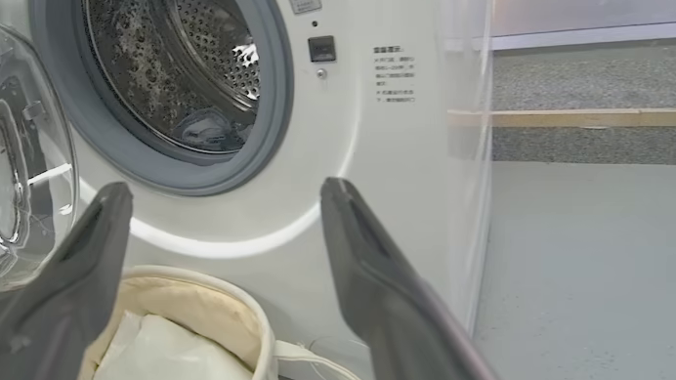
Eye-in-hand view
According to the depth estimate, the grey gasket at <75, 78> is 0.54 m from the camera.
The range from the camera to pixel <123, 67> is 0.62 m.
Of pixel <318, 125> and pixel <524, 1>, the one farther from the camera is pixel <524, 1>.
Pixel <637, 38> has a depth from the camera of 1.18 m.
